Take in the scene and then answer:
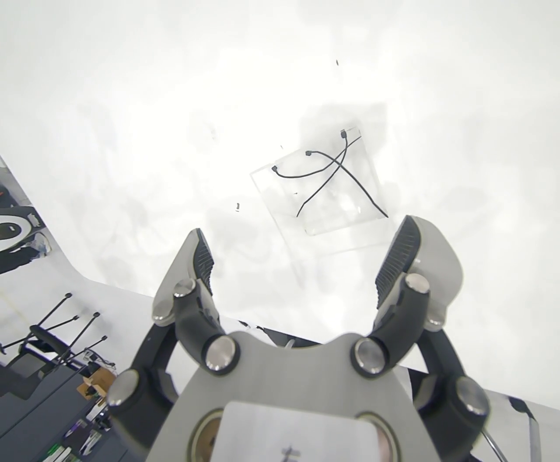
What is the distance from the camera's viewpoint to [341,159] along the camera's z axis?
17.4 centimetres

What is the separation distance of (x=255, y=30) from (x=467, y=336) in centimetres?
35.4

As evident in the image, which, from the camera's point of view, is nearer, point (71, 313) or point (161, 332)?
point (161, 332)

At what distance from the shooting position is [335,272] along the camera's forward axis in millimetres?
230

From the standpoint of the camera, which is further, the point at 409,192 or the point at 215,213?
the point at 215,213

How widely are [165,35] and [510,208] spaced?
326 millimetres

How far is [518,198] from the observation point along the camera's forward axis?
5.76 inches

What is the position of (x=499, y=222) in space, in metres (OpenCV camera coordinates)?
(0.163, 0.005, 0.157)

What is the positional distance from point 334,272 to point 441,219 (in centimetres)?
12.0

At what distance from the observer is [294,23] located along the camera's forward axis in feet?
0.475

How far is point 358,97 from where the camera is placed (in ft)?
0.496

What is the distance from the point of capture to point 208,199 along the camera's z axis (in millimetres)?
243

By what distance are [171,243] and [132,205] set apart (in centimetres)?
7.9

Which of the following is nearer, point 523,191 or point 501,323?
point 523,191

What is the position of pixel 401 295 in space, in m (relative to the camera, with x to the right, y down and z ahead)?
(0.039, 0.029, 0.072)

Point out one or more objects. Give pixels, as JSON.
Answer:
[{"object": "clear square sheet", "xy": [345, 210]}]

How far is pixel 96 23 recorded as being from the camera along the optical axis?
19.2 cm

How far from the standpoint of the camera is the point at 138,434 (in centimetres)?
5.3
